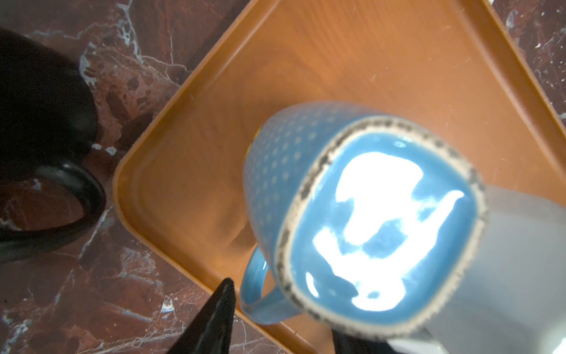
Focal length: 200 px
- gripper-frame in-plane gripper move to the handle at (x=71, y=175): 0.13 m to the left, then 0.03 m up
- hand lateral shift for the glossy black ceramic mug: 0.12 m to the left
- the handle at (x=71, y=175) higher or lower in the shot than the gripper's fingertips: higher
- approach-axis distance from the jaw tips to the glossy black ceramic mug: 0.05 m
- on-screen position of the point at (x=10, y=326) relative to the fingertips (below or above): below
